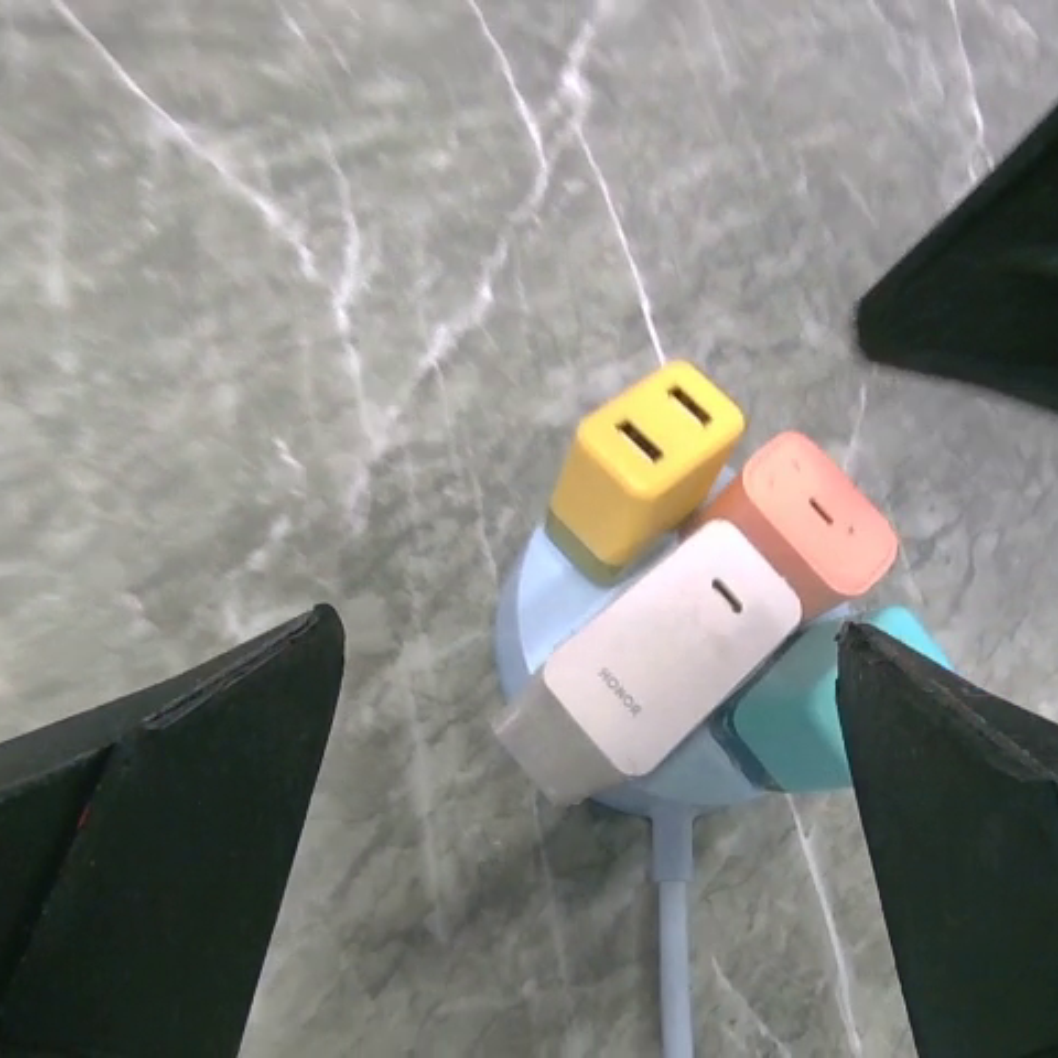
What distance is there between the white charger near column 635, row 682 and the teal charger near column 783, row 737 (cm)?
5.3cm
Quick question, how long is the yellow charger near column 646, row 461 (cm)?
About 5.7cm, I think.
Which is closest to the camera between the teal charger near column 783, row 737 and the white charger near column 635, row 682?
Pretty sure it's the white charger.
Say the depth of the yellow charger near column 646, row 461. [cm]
19.5cm from the camera.
